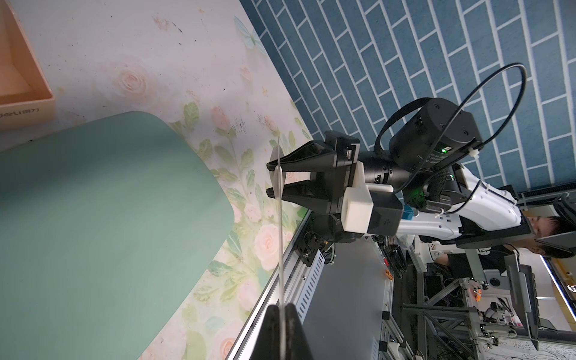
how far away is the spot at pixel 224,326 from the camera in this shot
about 13 inches
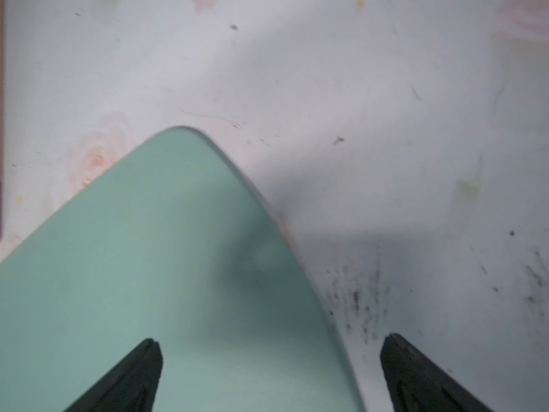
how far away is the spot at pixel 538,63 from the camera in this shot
about 4 inches
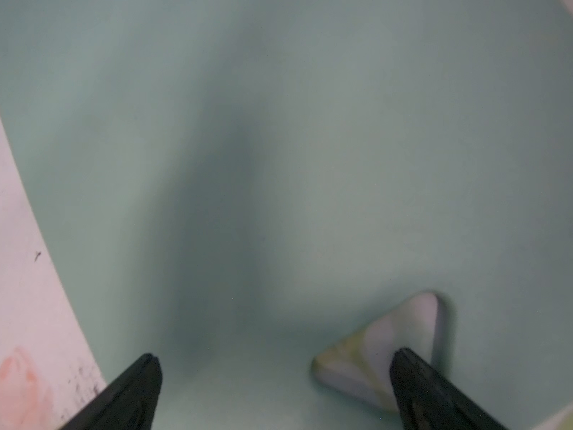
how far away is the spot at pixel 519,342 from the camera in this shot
about 4 inches
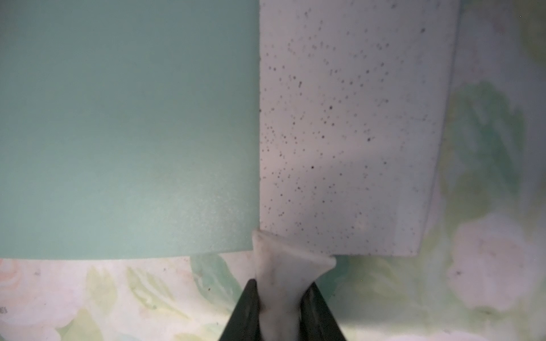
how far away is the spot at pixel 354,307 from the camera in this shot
about 4 inches
